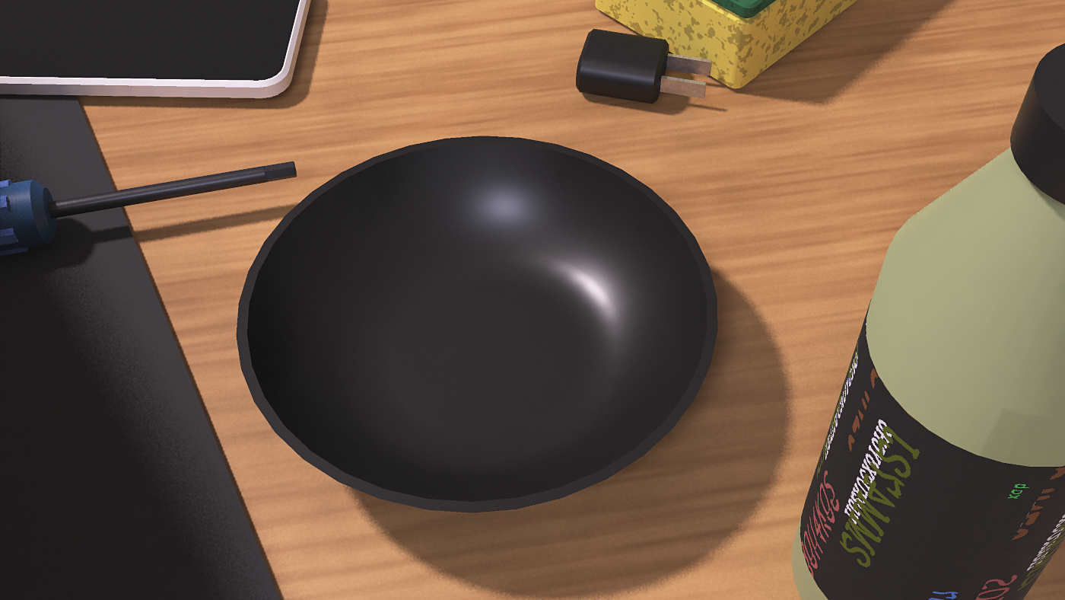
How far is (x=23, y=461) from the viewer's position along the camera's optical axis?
1.131 ft

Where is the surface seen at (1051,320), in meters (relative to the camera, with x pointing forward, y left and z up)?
(0.209, -0.089, -0.003)

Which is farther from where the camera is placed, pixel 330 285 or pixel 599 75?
pixel 599 75

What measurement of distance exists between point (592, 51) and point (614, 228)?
3.50 inches

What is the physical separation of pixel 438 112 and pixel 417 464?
15.3 cm

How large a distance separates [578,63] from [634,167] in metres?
0.045

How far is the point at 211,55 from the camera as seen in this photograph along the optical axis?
44.4 centimetres

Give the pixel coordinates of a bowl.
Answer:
(477,323)

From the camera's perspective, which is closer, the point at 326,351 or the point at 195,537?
the point at 195,537

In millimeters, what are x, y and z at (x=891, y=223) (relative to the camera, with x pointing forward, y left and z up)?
(403, -119, 25)

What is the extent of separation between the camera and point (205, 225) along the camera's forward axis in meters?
0.405

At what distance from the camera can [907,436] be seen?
0.241 meters

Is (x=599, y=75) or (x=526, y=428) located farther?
(x=599, y=75)

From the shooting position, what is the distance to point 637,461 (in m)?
0.345

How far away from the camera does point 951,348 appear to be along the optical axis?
8.68 inches

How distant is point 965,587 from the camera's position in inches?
10.55

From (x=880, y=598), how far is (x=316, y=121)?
258mm

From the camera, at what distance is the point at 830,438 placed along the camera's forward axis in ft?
0.922
